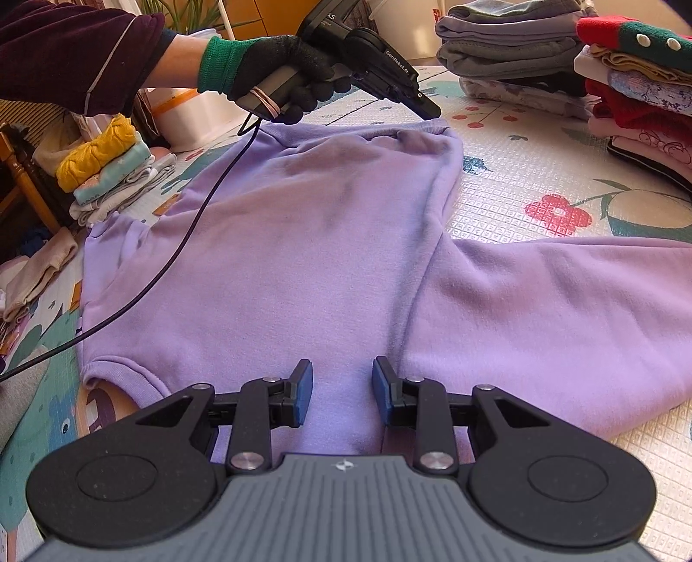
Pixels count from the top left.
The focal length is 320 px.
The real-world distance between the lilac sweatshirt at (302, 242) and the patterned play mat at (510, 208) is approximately 0.192 metres.
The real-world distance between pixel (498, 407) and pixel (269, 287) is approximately 0.189 metres.
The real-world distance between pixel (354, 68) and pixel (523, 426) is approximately 0.312 metres.
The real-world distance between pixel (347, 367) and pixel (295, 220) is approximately 0.171 metres.
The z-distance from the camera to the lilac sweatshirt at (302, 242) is 0.263 metres.
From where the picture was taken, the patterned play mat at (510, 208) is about 0.260 metres away.
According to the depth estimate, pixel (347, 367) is 0.161 metres from the camera.
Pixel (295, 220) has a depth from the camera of 0.289 metres.
